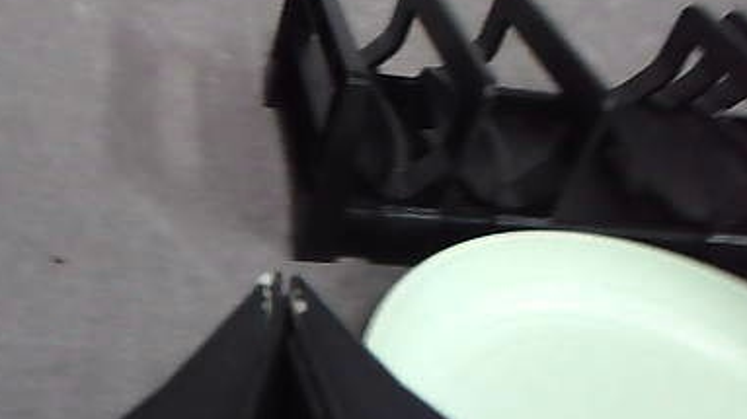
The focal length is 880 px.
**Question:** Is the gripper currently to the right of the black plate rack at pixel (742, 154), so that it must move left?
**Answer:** No.

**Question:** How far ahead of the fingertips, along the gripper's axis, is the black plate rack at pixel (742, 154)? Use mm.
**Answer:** Around 253 mm.

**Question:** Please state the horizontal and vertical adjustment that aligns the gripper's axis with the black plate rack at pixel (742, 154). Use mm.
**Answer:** Right by 198 mm and down by 75 mm.

